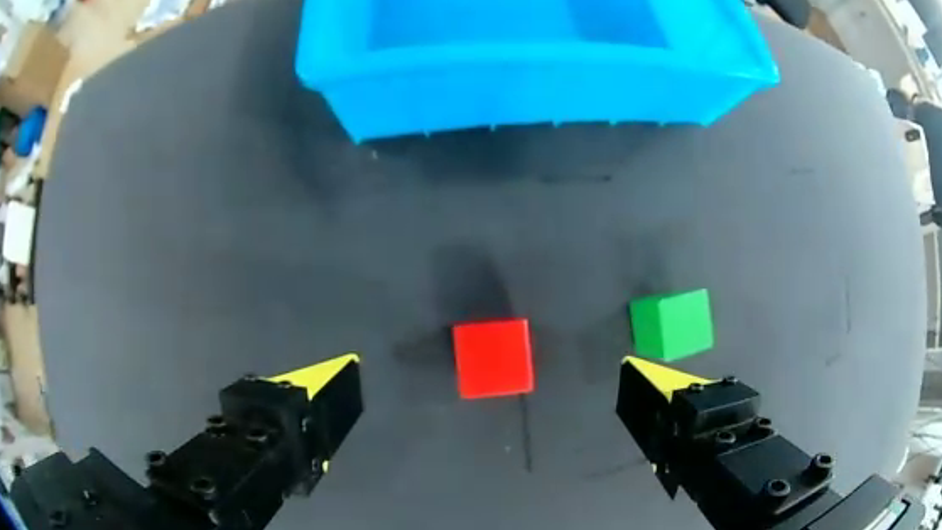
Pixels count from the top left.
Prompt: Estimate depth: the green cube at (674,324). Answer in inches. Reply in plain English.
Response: The green cube at (674,324) appears at a camera distance of 5.6 in.

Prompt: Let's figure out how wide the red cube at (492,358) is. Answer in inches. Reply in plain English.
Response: The physical width of the red cube at (492,358) comes out to 1.3 in.

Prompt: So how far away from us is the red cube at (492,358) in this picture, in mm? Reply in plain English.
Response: In camera coordinates, the red cube at (492,358) has a depth of 136 mm.

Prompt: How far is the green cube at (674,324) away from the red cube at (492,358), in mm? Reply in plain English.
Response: The vector from the green cube at (674,324) to the red cube at (492,358) has a length of 83 mm.

